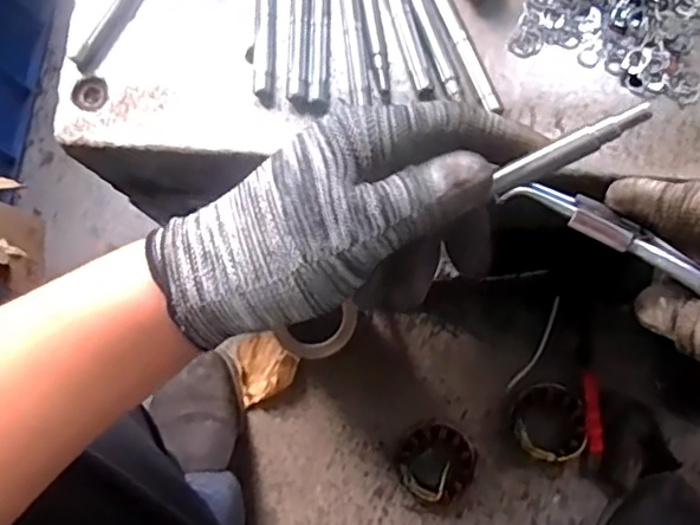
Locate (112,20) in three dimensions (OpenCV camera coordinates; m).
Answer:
(-0.142, -0.145, 0.420)

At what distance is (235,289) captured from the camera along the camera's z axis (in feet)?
0.891

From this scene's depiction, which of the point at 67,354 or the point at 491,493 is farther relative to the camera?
the point at 491,493

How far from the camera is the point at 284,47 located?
1.343ft

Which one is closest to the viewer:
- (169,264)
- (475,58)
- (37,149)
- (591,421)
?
(169,264)

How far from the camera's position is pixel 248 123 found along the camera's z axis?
41.1 centimetres

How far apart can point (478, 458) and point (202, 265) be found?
59.2 centimetres

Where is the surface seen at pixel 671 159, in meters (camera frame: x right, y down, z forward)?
(0.186, -0.060, 0.388)

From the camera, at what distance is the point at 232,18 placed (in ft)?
1.380

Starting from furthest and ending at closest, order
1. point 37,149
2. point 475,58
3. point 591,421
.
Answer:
point 37,149 > point 591,421 > point 475,58

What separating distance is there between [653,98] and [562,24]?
7.0 cm

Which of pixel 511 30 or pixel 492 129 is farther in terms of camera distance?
pixel 511 30

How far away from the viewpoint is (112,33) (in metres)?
0.422

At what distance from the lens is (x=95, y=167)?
0.469 meters

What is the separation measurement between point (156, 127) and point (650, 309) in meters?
0.293

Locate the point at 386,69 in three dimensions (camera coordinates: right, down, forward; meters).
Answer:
(0.021, -0.113, 0.401)

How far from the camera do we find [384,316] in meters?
0.815

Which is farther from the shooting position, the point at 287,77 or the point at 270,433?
the point at 270,433

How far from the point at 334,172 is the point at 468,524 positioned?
62.3cm

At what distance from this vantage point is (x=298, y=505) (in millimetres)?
790

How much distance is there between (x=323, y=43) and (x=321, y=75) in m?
0.020

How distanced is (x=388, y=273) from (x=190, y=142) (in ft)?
0.543

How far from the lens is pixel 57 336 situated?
27.8cm
